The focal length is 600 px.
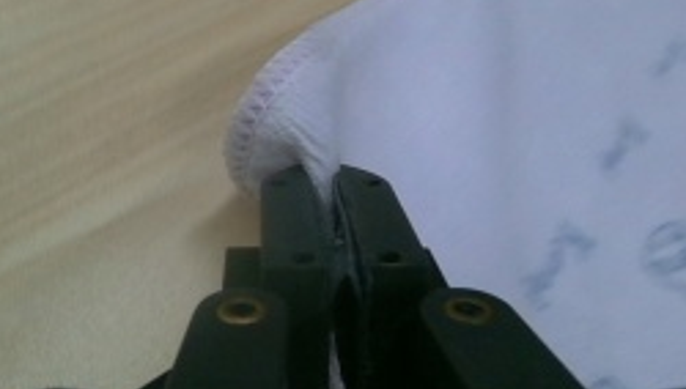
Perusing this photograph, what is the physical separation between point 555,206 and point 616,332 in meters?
0.037

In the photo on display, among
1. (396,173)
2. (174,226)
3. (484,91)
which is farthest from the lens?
(484,91)

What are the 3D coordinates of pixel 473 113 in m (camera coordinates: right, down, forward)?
(0.037, -0.024, 0.178)

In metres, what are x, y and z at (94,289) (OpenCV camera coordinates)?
(-0.047, 0.018, 0.107)

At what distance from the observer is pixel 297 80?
0.121m

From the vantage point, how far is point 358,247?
83 millimetres

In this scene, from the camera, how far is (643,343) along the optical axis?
15.1 cm

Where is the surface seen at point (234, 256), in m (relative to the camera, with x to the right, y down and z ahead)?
(-0.017, 0.009, 0.090)

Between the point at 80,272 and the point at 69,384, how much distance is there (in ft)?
0.068

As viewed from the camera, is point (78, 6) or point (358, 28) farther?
point (358, 28)

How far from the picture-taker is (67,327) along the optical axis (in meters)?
0.102

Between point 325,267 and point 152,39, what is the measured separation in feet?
0.293

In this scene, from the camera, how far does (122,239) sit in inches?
4.47

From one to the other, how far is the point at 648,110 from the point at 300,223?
16.2cm

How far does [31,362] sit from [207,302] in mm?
47

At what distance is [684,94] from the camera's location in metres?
0.219

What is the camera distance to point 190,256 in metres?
0.118

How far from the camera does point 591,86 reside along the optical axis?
204 mm

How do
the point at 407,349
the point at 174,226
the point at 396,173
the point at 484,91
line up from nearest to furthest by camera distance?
1. the point at 407,349
2. the point at 174,226
3. the point at 396,173
4. the point at 484,91

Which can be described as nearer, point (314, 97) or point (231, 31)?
point (314, 97)

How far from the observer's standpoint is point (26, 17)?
12.9cm

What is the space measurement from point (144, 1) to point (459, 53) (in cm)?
9.6

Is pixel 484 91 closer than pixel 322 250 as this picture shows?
No
